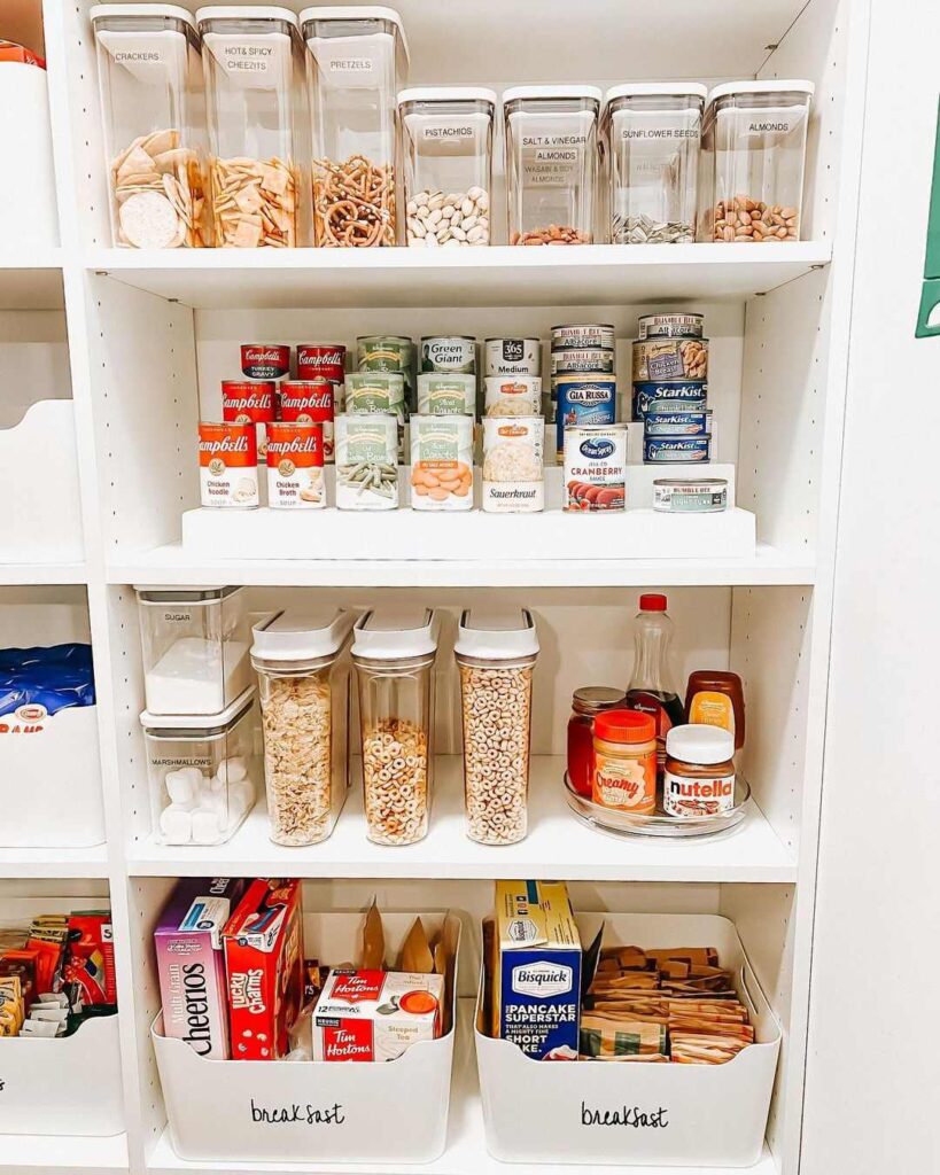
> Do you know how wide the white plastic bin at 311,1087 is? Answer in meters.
0.34m.
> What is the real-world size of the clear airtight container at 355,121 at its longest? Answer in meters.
0.26m.
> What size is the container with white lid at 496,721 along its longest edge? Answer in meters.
0.26m.
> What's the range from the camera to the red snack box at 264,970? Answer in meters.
1.45m.
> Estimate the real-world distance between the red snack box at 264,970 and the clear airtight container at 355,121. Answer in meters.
0.95m.
